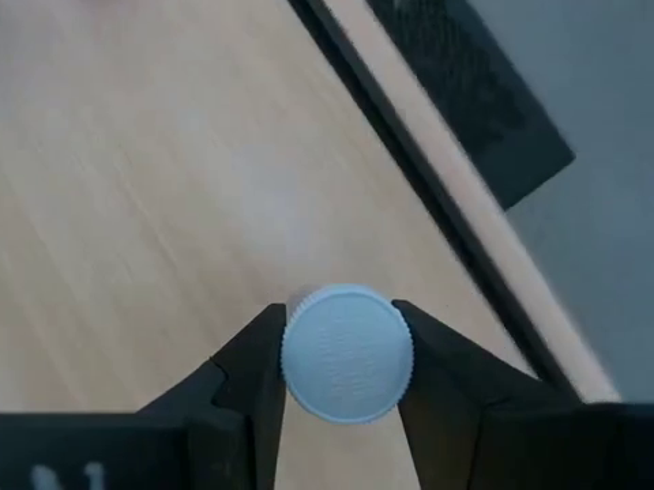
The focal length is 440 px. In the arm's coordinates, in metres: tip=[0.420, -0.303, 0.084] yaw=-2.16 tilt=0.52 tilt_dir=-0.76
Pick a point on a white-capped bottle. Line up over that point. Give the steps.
White-capped bottle: at (346, 353)
Where the gripper would land: (333, 321)
Offset right in the picture: about -0.002 m
Offset up in the picture: about -0.005 m
Picture right, in the arm's axes = (cos(yaw), sin(yaw)) = (cos(-2.16), sin(-2.16)) = (-0.556, -0.831)
Picture up, in the arm's axes = (-sin(yaw), cos(yaw)) = (0.831, -0.556)
Move = offset right * picture right + offset up * picture up = -0.002 * (-0.556, -0.831) + (-0.005) * (0.831, -0.556) = (-0.003, 0.004) m
New position = tip + move = (0.420, -0.303) + (-0.003, 0.004) = (0.417, -0.299) m
Distance to move = sqrt((-0.003)^2 + 0.004^2) = 0.005 m
Lined up before moving (within 0.02 m)? 0.005 < 0.02, so yes
